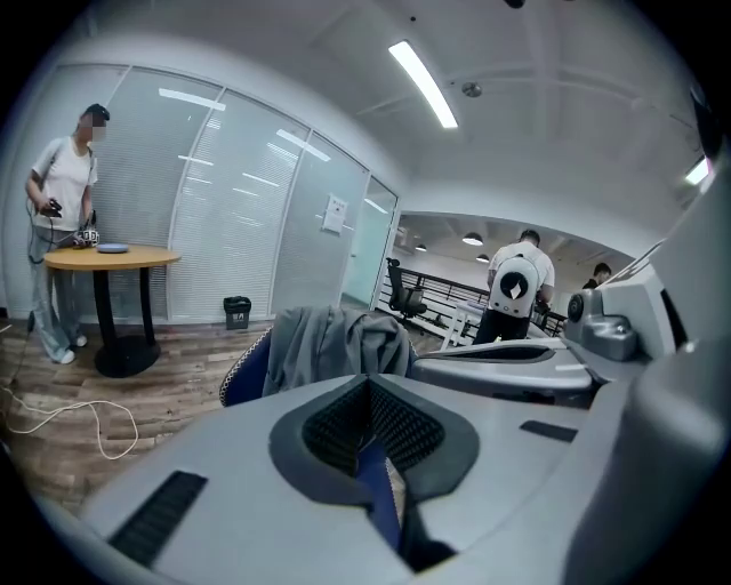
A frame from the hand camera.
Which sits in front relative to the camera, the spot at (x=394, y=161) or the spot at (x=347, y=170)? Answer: The spot at (x=347, y=170).
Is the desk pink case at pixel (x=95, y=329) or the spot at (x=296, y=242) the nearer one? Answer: Desk pink case not visible.
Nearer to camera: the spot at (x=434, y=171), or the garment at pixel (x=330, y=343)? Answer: The garment at pixel (x=330, y=343).
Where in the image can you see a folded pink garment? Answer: Not in frame.
